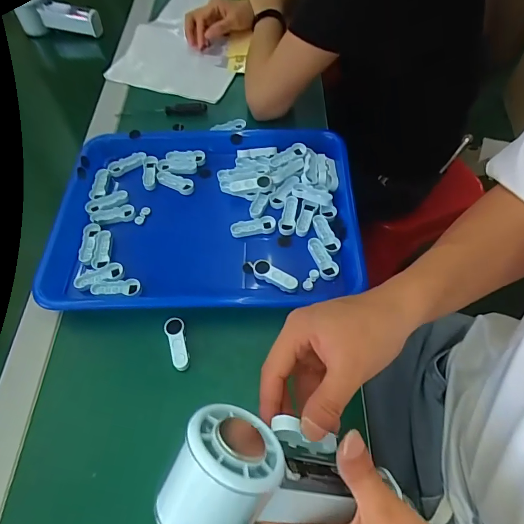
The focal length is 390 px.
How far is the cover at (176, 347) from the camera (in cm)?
37.4
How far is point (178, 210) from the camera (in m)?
0.429
